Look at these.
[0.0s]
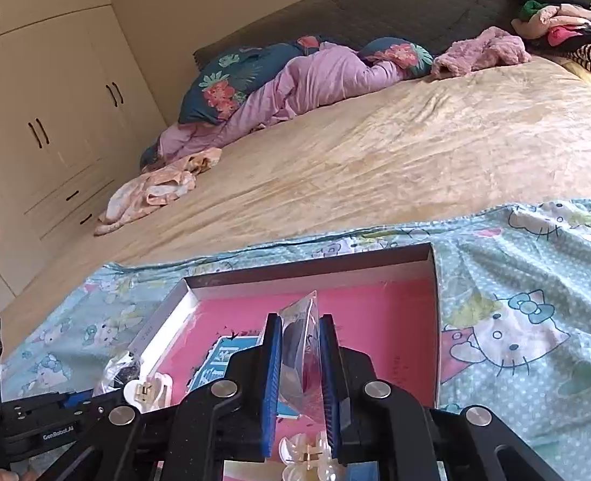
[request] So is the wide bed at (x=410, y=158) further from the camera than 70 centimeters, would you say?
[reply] nope
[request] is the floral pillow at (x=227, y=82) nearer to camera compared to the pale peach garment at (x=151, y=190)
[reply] nope
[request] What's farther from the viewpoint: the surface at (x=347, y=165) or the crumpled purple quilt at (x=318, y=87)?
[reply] the crumpled purple quilt at (x=318, y=87)
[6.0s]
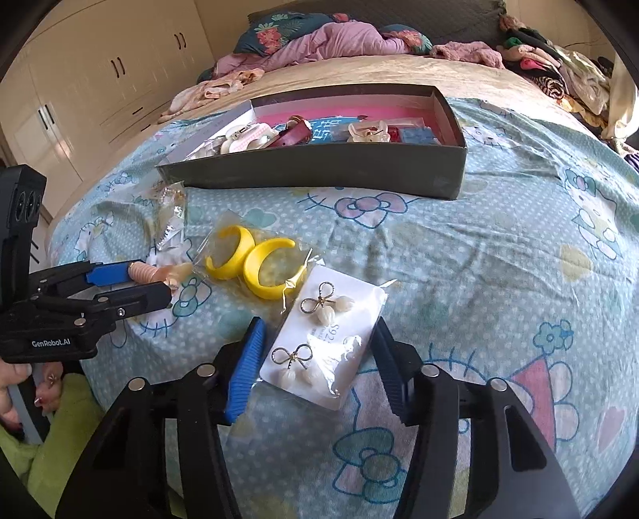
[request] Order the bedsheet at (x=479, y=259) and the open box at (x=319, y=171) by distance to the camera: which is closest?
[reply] the bedsheet
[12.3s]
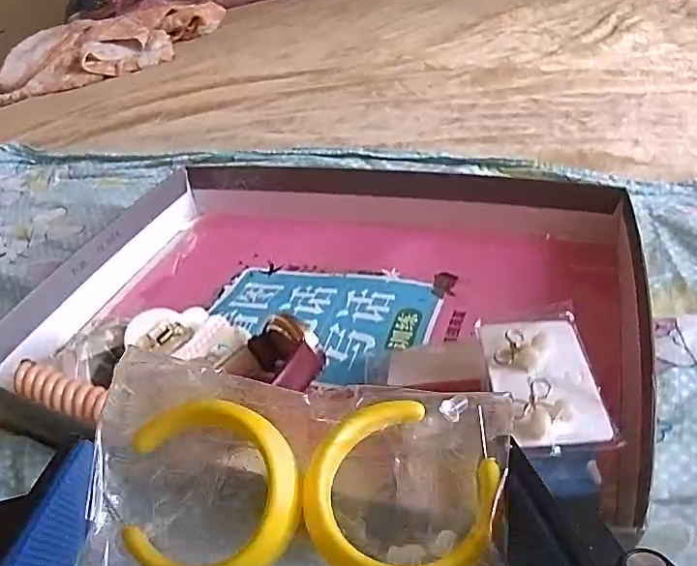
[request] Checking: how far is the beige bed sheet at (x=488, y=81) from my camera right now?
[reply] 61.5 centimeters
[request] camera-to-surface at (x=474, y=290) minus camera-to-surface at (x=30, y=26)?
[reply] -190.5 centimeters
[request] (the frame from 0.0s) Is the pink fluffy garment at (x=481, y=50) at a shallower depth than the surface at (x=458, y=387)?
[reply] nope
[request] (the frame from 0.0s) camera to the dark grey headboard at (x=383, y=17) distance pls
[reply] 151.2 centimeters
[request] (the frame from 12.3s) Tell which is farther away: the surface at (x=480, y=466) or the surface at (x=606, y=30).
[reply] the surface at (x=606, y=30)
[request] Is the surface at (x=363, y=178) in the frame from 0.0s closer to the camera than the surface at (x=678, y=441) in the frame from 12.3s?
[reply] nope
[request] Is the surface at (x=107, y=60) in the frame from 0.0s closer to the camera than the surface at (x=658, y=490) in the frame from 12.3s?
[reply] nope
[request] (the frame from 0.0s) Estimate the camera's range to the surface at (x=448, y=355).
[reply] 21.6 centimeters
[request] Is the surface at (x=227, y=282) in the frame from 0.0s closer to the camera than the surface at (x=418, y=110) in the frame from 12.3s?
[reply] yep
